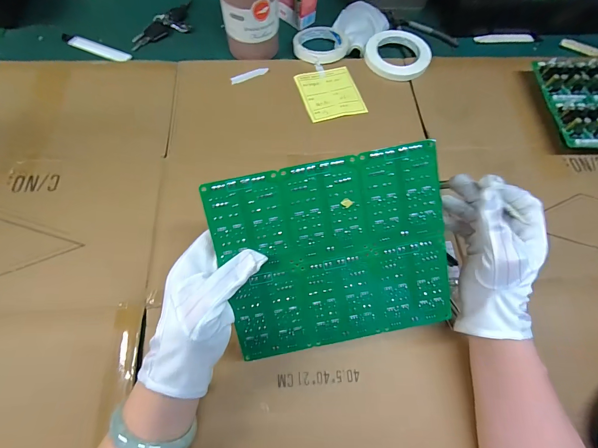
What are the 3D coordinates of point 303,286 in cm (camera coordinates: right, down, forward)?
(0.4, 5.9, 28.2)

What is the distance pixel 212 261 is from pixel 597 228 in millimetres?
524

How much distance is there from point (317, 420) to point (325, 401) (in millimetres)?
20

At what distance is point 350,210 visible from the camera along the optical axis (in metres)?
0.27

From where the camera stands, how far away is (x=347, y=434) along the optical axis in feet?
1.01

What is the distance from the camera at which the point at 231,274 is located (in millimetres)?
255

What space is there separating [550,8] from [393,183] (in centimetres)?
67.5

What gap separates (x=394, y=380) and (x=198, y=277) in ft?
0.79

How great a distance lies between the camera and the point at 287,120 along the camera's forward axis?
49.6 centimetres

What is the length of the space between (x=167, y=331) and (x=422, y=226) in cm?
23.7

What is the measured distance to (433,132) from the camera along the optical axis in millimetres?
475

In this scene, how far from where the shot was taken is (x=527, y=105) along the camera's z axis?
19.46 inches

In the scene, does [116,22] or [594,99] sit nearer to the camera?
[594,99]

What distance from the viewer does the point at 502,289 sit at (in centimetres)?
26.7

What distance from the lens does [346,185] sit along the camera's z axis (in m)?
0.27

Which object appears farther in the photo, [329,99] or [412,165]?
[329,99]

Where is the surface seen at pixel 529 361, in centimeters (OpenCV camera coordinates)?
(21.0, 12.5, 27.2)

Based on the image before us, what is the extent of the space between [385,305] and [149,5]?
701 millimetres

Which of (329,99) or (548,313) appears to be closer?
(548,313)

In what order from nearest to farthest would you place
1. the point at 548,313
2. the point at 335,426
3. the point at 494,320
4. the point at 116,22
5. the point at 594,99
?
the point at 494,320, the point at 335,426, the point at 548,313, the point at 594,99, the point at 116,22

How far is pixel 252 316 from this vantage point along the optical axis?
0.28 metres

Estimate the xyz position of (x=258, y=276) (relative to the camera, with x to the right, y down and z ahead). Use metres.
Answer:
(-0.038, 0.049, 0.277)

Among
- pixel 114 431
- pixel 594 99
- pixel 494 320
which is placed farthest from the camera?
pixel 594 99
